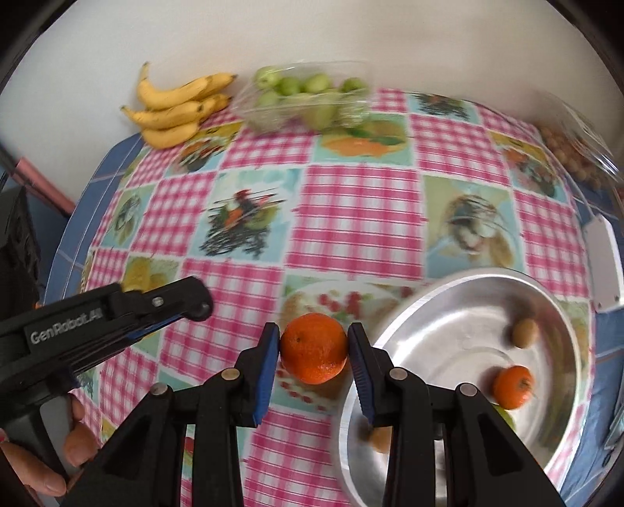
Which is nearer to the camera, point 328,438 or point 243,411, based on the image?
point 243,411

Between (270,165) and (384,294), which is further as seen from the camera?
(270,165)

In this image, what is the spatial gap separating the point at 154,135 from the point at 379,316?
0.482 metres

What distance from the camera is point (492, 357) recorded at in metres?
0.150

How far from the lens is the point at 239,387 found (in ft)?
0.240

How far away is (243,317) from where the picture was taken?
0.681ft

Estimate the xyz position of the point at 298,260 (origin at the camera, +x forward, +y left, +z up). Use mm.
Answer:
(216, 11, 7)

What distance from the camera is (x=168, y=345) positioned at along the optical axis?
212 mm

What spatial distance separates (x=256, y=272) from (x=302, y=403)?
12.4 cm

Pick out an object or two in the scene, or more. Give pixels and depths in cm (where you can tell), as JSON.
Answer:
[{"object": "shiny metal bowl", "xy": [448, 312], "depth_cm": 16.7}, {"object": "brown fruit", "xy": [525, 332]}, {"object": "orange", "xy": [314, 353], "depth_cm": 10.7}]

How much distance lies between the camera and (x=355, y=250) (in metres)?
0.209

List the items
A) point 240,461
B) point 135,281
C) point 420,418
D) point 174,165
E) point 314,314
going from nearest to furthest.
point 420,418 → point 314,314 → point 240,461 → point 135,281 → point 174,165

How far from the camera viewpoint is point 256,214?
0.804 ft

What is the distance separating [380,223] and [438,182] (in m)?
0.084

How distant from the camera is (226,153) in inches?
11.54

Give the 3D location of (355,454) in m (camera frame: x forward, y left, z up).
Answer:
(0.132, -0.032, -0.135)

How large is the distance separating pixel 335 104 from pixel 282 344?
249 millimetres

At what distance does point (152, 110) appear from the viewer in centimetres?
30.1
